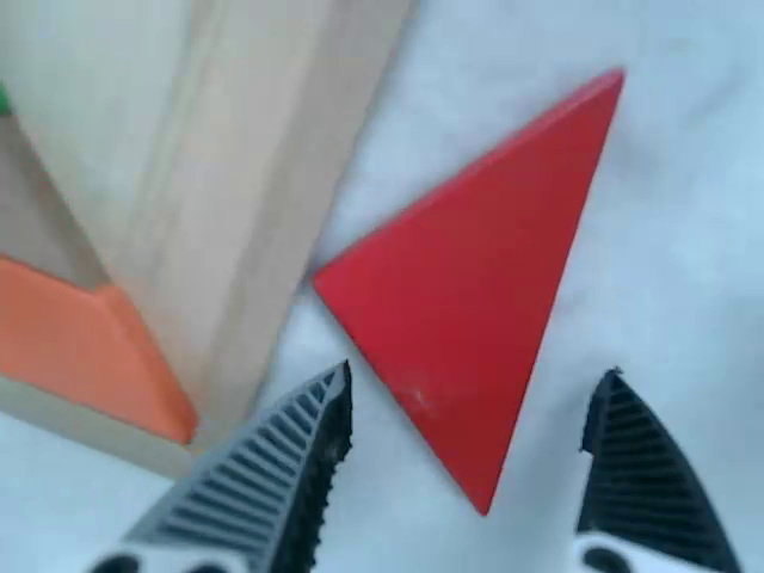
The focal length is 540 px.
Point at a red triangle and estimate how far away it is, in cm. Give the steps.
Pixel: (478, 287)
Opposite edges: (367, 235), (556, 294)
Apparent size = √((556 − 367)² + (294 − 235)²) = 198 px
Real size ≈ 4.1 cm
Distance from the camera = focal length × real size ÷ apparent size = 540 × 4.1 ÷ 198 = 11.2 cm
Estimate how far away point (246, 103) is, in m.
0.106
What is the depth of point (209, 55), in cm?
10.4
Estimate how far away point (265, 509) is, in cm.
8.5
